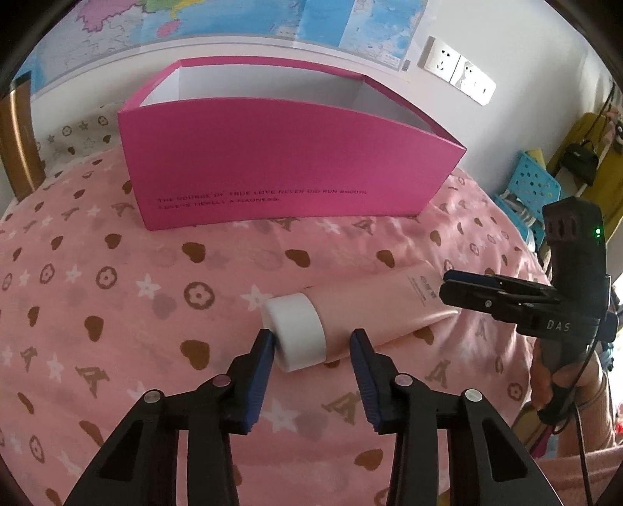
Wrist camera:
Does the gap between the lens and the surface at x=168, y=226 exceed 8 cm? yes
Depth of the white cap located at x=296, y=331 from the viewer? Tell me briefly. Roughly 11.3 cm.
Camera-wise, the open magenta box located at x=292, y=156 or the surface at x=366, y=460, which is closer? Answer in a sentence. Pretty sure it's the surface at x=366, y=460.
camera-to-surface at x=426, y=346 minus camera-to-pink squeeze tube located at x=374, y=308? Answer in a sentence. It's 2.3 cm farther away.
